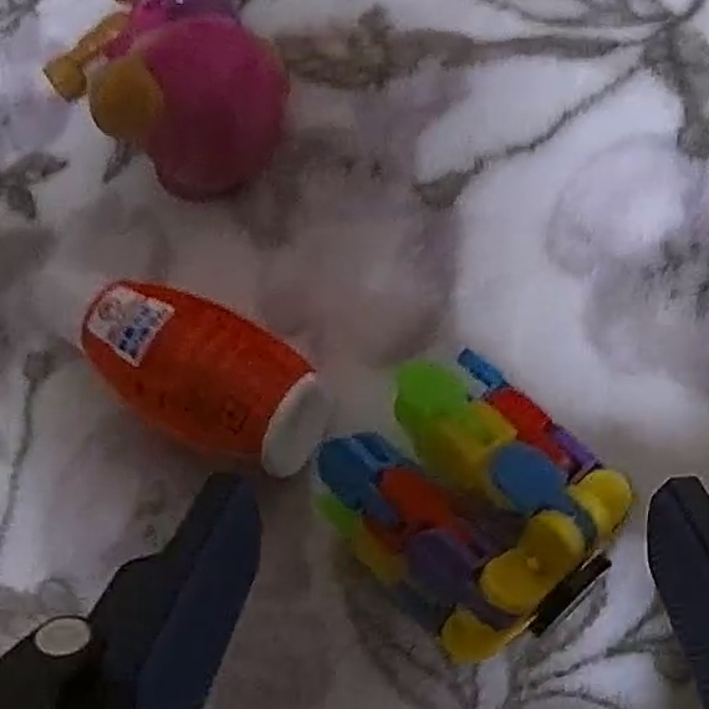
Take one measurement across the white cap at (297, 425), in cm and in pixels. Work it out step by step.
True span ≈ 1.9 cm
Edges: (269, 475), (321, 386)
Span in the image = √((321 − 269)² + (475 − 386)²) = 103 px
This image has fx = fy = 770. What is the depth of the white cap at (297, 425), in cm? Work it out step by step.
Depth = focal length × true span ÷ span in the image = 770 × 1.9 ÷ 103 = 14.2 cm
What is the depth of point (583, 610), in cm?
12.5
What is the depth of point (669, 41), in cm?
16.8
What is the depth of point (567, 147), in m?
0.16
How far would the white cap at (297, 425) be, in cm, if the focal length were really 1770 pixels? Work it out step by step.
Depth = focal length × true span ÷ span in the image = 1770 × 1.9 ÷ 103 = 32.7 cm
